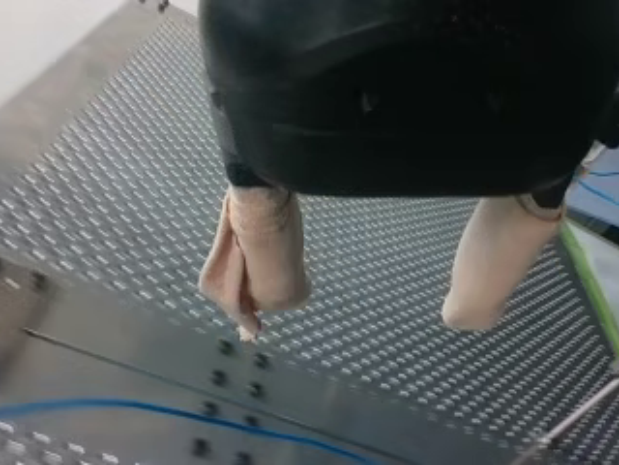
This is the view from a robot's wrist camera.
[request] Where along the depth axis is point (349, 400), counting from the camera (m)? Round it.
[reply] 0.48 m
[request] Give me the depth of point (558, 322). [m] Round it.
[reply] 0.77 m
[request] does point (86, 247) sit further than 1 m away from the lens
[reply] Nope
[request] In terms of depth, which comes first from the camera: point (511, 314) or point (62, 115)?
[reply] Point (62, 115)
[request] Is point (173, 365) farther from the camera than point (103, 185), or is it the other way around?
[reply] Point (103, 185)
